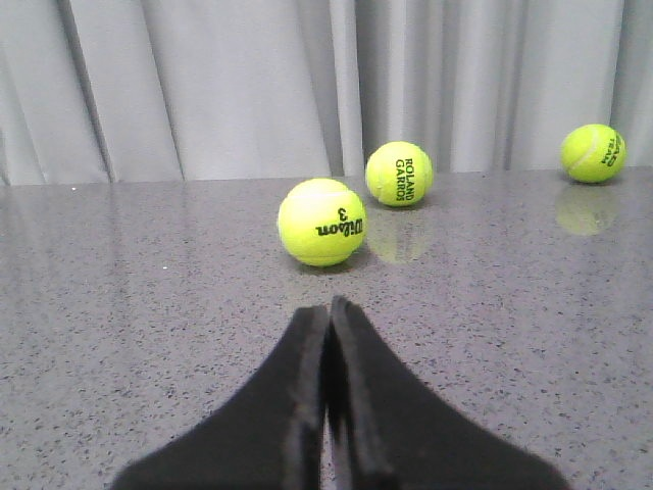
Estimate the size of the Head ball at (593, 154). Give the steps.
Actual size ~ 6.5 cm
Endpoints: (593, 124), (593, 183)
Size in the image = 183 - 124 = 59 px
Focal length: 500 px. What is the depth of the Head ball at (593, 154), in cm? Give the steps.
Depth = focal length * actual size / size in the image = 500 * 6.5 / 59 = 55.1 cm
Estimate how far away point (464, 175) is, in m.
0.642
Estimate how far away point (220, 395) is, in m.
0.257
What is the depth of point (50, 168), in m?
0.674
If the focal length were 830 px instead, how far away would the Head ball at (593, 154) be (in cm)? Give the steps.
Depth = focal length * actual size / size in the image = 830 * 6.5 / 59 = 91.4 cm
